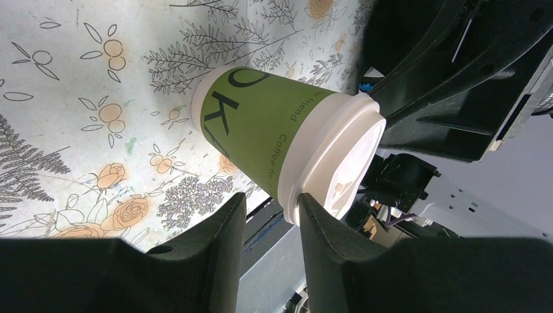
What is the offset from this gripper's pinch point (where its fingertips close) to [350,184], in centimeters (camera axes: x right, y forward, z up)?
(4.8, 2.9, 0.3)

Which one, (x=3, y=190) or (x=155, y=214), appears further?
(x=155, y=214)

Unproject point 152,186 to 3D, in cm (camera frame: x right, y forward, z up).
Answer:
(-9.6, 21.3, -2.0)

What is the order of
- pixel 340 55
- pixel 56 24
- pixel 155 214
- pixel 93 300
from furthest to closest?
1. pixel 340 55
2. pixel 155 214
3. pixel 56 24
4. pixel 93 300

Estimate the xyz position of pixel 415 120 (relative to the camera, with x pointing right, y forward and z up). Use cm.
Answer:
(9.6, 19.5, 2.7)

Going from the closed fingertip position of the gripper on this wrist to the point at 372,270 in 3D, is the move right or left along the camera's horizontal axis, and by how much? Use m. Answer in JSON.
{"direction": "right", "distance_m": 0.018}

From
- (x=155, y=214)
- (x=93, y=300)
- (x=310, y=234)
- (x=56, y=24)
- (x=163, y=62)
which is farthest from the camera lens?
(x=155, y=214)

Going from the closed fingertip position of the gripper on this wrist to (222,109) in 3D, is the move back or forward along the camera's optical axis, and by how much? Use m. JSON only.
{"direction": "forward", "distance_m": 0.033}

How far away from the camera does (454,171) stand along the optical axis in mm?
718

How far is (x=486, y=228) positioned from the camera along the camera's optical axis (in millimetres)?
396

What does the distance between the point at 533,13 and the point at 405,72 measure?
2.87 inches

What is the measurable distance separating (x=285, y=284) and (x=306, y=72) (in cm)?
53.1

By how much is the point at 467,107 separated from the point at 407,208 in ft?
0.914

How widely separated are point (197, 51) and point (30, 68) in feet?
0.297

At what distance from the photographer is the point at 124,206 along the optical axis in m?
0.202

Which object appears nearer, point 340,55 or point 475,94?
point 475,94

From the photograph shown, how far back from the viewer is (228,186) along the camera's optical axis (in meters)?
0.293

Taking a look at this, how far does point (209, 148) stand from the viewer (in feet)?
0.795

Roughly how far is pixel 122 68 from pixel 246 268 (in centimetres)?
34.7

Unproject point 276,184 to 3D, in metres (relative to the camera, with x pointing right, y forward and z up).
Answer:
(-0.001, 0.153, -0.013)

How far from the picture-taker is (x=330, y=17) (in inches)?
11.42

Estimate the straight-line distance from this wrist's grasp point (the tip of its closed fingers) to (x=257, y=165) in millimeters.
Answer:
22

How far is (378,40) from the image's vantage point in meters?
0.357

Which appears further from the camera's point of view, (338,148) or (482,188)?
(482,188)

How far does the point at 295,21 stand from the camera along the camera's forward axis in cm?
25.0

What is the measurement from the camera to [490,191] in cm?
67.9

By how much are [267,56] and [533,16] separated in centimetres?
17.4
